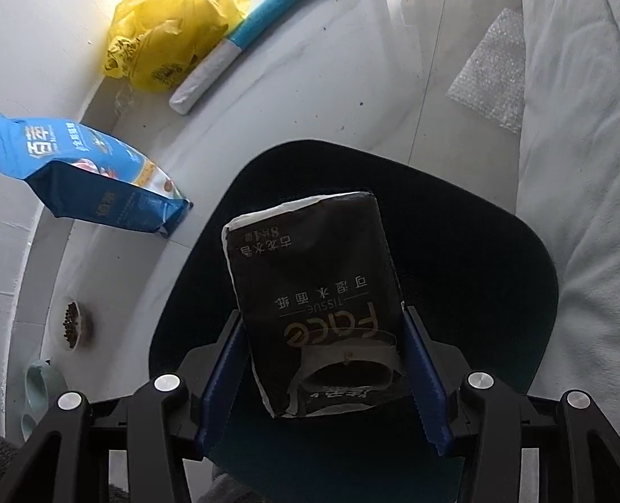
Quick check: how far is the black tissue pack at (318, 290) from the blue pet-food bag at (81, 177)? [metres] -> 0.428 metres
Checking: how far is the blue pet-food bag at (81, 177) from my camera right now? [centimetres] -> 38.5 centimetres
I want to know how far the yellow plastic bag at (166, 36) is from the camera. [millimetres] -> 545 millimetres
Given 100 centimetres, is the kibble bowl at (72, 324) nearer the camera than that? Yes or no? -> Yes
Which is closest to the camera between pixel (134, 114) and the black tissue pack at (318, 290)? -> The black tissue pack at (318, 290)
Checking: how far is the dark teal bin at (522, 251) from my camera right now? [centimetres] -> 16.5 centimetres
